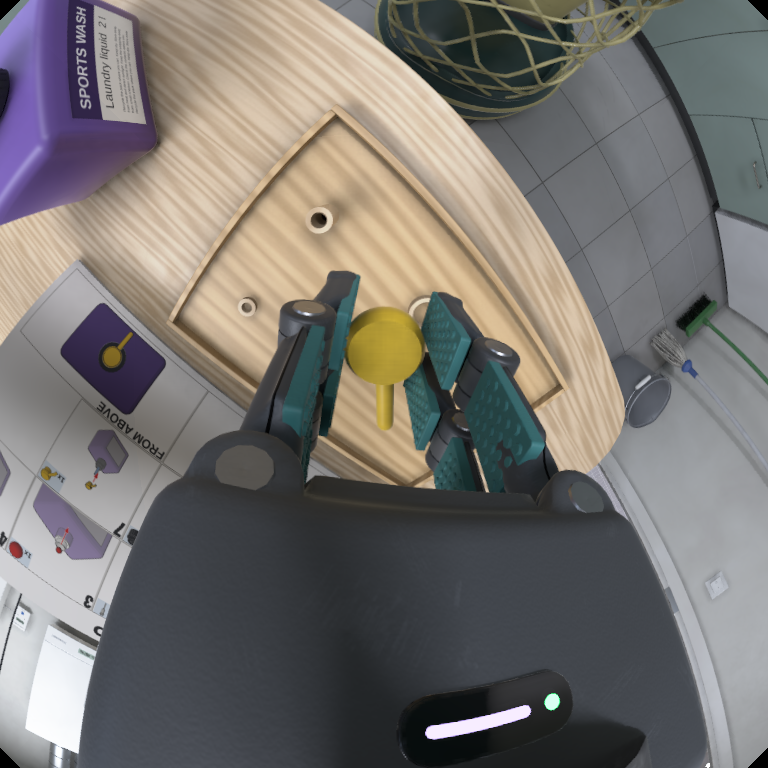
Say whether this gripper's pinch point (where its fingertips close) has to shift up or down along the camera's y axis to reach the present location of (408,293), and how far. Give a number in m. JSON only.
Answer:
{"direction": "up", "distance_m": 0.060}

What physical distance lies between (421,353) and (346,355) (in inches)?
1.21

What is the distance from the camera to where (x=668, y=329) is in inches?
45.01

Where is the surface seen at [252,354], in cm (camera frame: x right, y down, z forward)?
(-12.0, -2.7, 27.4)

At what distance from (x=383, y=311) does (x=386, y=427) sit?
2.32 inches

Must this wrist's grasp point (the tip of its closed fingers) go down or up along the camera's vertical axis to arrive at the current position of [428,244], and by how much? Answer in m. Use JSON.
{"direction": "up", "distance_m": 0.093}

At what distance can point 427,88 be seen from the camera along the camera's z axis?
0.158 m

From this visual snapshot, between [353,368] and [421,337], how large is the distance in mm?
31

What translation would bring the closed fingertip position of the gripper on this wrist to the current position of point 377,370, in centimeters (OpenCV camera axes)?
(-0.3, 0.7, 0.5)

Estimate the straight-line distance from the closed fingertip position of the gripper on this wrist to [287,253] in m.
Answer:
0.150

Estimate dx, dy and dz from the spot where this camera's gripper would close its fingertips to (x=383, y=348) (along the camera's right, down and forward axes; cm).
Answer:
(-0.1, -0.2, -0.1)

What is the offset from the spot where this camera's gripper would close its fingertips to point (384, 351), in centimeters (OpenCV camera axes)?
(0.0, 0.0, 0.0)

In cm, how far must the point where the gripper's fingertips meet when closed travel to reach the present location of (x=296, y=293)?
14.8

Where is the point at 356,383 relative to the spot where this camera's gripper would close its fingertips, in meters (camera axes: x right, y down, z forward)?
(-0.026, 0.012, 0.167)

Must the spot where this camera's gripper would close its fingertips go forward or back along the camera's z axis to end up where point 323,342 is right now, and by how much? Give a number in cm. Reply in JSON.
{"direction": "back", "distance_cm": 5.3}

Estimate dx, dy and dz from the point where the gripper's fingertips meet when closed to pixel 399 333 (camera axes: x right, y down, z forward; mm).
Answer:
(6, -7, -5)

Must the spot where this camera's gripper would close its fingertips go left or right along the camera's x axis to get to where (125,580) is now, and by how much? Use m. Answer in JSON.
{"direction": "left", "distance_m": 0.027}

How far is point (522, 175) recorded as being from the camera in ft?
2.697

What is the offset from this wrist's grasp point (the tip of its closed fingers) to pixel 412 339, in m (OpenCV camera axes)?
(0.011, -0.005, -0.003)

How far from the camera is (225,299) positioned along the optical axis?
242 mm
